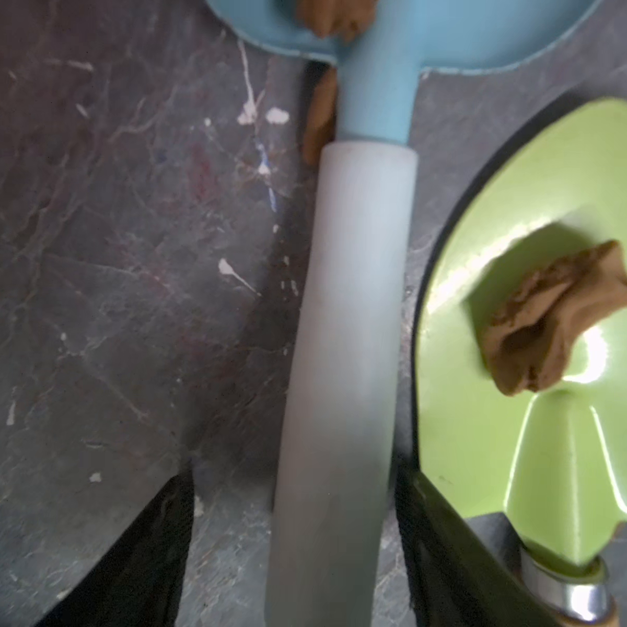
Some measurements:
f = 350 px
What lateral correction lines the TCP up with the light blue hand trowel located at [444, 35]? 2.8 cm to the right.
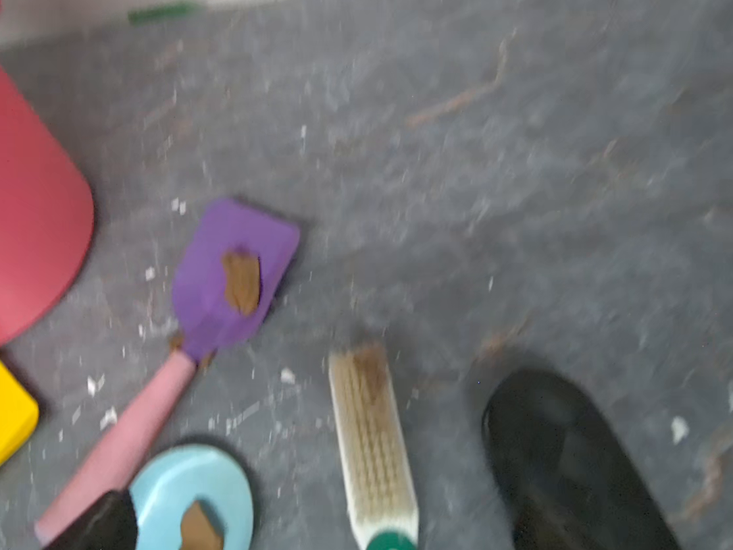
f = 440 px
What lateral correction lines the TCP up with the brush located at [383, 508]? 2.3 cm to the right.
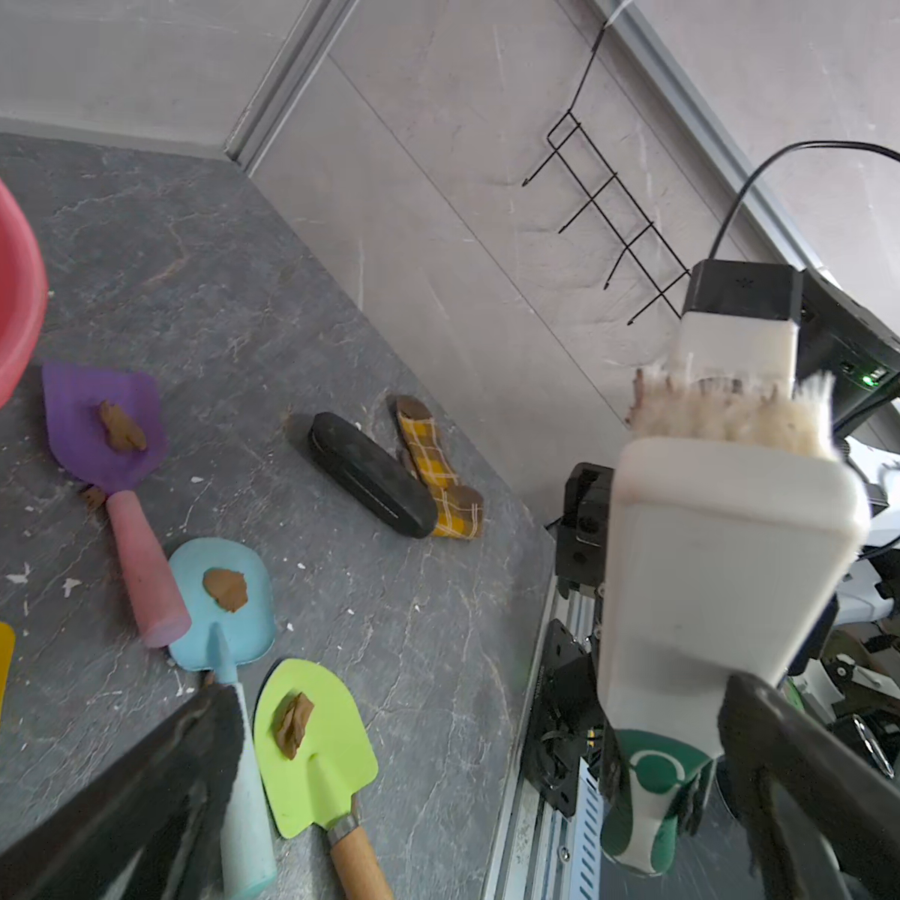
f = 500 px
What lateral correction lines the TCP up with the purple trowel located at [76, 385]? 28.8 cm to the left.
